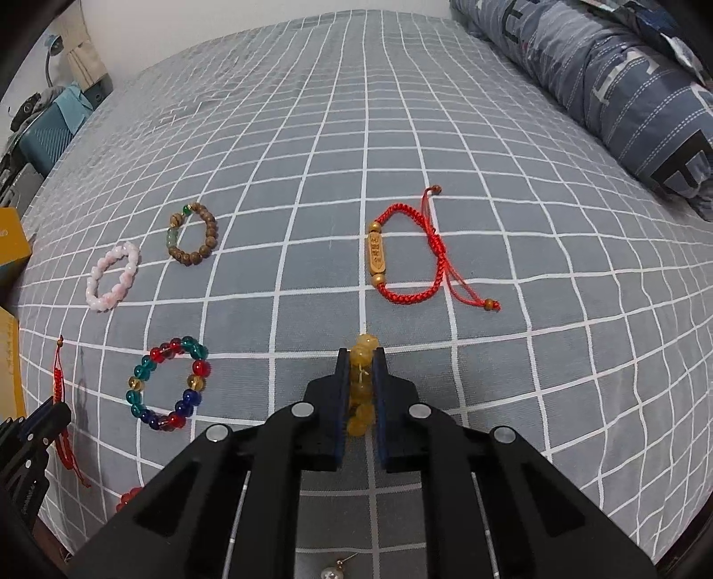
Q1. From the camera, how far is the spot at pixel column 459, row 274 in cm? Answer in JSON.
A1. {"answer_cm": 16.0}

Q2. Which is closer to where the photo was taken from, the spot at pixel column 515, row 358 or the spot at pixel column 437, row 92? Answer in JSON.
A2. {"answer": "spot at pixel column 515, row 358"}

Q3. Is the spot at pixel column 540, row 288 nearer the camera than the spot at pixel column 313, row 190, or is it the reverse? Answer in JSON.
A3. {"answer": "spot at pixel column 540, row 288"}

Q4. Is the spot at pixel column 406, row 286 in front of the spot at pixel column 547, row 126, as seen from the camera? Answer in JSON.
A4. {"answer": true}

